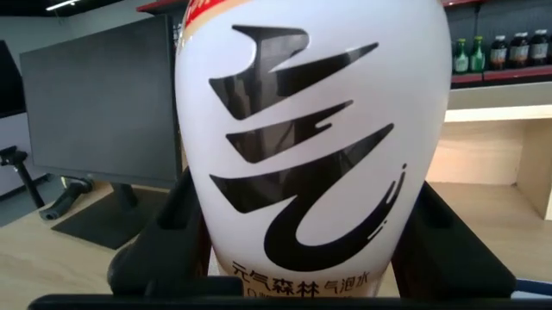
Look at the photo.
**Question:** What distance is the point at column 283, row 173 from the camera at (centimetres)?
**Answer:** 6.1 cm

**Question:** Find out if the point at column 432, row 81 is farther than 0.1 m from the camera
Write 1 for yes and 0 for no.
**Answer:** 0

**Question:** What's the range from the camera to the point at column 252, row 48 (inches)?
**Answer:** 2.1 in

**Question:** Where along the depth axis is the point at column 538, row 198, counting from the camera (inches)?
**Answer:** 16.7 in

